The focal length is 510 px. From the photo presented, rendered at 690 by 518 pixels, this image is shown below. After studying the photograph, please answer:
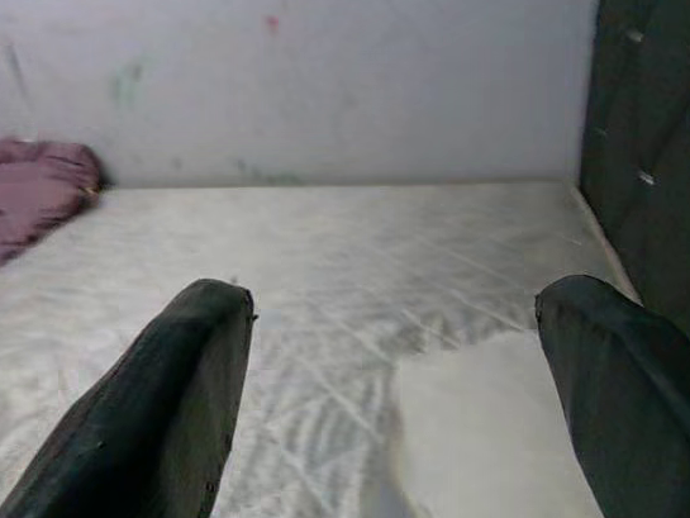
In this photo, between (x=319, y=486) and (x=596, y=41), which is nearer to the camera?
(x=319, y=486)

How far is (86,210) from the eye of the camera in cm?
133.5

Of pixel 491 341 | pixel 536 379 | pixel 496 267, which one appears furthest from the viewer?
pixel 496 267

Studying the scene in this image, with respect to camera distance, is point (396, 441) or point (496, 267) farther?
point (496, 267)

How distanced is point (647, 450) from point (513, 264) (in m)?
0.846

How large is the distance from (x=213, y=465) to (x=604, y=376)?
62 millimetres

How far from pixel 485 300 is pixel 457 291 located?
49 millimetres

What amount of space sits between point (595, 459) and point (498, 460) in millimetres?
315

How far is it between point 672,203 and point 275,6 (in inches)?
35.87

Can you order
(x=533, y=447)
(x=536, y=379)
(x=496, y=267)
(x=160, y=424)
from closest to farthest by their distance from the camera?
(x=160, y=424) → (x=533, y=447) → (x=536, y=379) → (x=496, y=267)

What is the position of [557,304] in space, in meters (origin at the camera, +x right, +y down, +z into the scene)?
(0.040, 0.009, 0.095)

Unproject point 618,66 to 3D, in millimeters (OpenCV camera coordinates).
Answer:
(462, -325, 858)

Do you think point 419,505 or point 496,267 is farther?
point 496,267

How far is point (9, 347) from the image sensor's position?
83.7 centimetres

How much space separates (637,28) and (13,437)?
3.415 feet

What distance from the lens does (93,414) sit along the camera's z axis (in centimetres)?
6.2

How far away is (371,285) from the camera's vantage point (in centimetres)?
87.2

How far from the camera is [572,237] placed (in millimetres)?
929

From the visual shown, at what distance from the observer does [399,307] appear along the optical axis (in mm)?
808

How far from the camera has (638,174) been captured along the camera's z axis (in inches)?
29.91

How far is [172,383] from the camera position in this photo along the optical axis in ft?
0.218

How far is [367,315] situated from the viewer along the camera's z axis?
0.798 meters

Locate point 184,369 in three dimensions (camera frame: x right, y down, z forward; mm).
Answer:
(-21, 15, 69)
